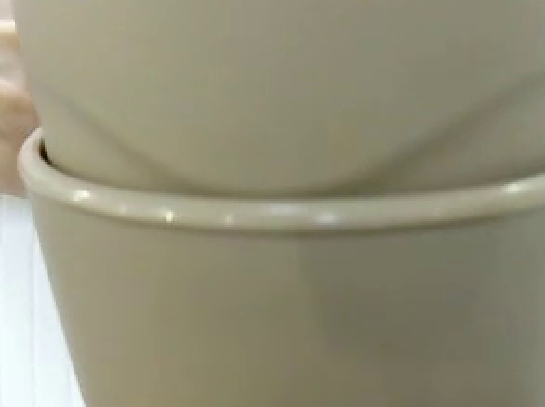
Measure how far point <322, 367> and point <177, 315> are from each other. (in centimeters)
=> 1.5 cm
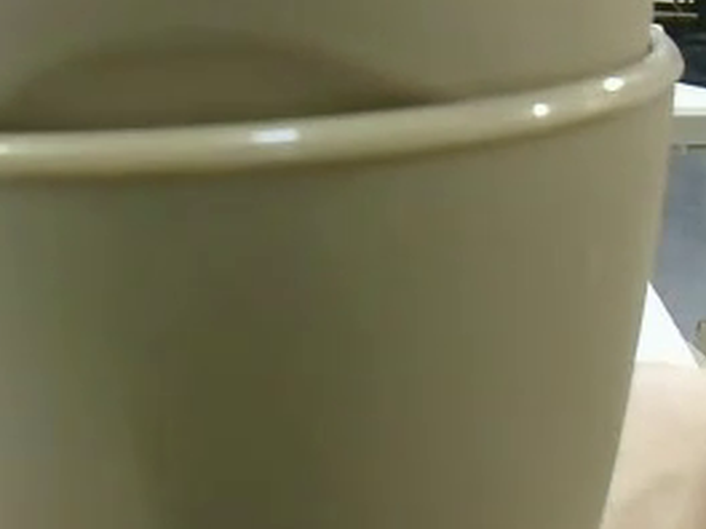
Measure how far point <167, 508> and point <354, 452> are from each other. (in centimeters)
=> 1.4 cm
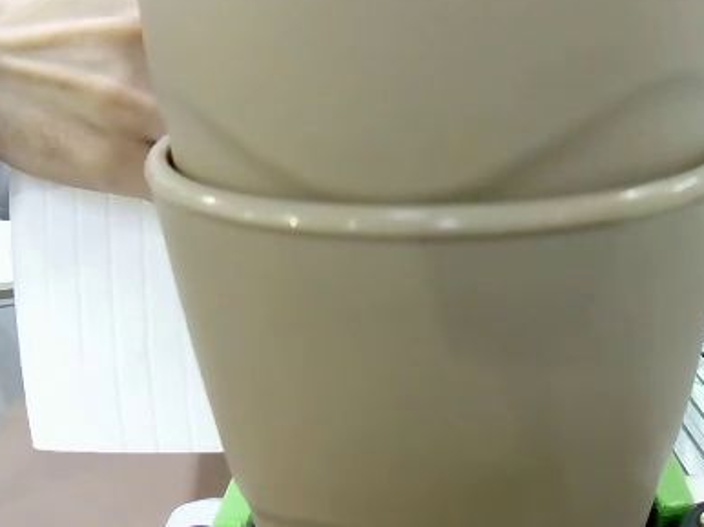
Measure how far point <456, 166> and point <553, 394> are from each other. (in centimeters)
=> 2.7 cm
